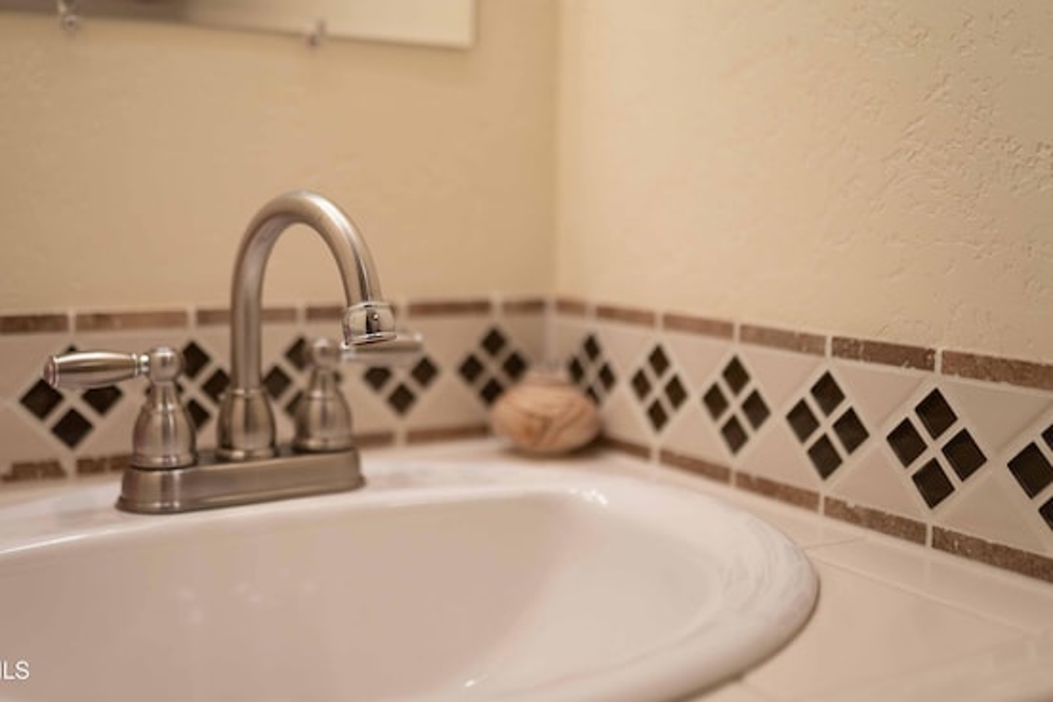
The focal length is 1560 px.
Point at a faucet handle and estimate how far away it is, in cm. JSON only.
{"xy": [159, 403], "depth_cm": 98.2}
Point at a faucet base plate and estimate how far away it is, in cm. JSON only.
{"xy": [237, 481], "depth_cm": 99.2}
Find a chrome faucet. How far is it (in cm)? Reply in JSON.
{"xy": [247, 397], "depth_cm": 100.7}
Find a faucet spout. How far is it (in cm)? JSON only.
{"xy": [247, 311], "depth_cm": 100.0}
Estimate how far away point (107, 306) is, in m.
1.062
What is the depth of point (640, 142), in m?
1.123
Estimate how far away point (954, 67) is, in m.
0.895
